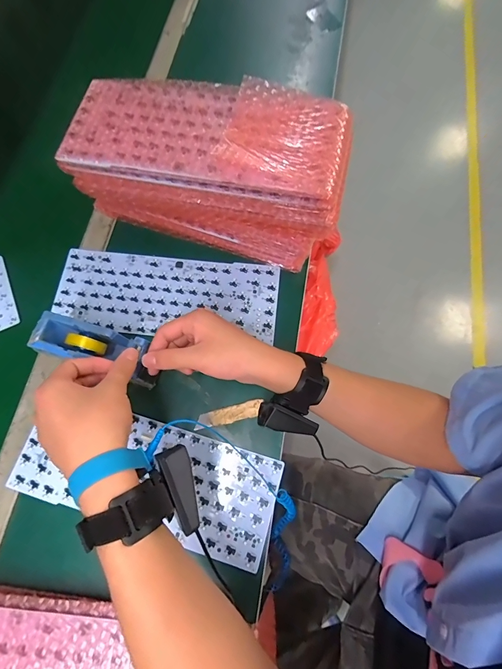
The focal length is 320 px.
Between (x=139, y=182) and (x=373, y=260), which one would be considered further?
(x=373, y=260)

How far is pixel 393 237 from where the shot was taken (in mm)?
1080

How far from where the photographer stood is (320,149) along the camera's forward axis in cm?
34.4

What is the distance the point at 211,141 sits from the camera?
1.185 ft

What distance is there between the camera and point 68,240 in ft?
2.13

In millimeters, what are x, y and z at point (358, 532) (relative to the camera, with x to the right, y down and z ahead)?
(156, 286, 470)

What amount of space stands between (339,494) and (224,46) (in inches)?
33.38

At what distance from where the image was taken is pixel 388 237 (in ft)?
3.56

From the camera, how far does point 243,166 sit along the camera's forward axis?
33.8 cm

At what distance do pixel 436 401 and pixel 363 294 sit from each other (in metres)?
0.88

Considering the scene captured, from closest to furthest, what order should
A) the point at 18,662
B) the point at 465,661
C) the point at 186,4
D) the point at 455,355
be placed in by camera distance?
the point at 465,661, the point at 18,662, the point at 186,4, the point at 455,355

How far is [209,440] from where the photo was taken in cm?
40.2

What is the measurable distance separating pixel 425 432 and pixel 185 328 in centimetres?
30.2

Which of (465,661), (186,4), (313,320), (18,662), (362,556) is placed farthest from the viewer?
(313,320)

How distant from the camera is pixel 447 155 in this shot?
5.963 feet

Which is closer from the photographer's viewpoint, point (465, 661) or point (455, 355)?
point (465, 661)

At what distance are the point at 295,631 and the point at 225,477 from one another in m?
0.39

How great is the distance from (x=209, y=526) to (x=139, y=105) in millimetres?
499

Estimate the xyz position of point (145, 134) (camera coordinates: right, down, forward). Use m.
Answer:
(-0.120, -0.226, 0.369)

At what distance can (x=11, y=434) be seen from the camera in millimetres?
405

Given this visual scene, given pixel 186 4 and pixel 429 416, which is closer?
pixel 429 416

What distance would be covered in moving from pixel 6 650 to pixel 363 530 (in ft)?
1.40

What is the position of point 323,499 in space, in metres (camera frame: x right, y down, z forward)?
(0.110, 0.252, 0.494)
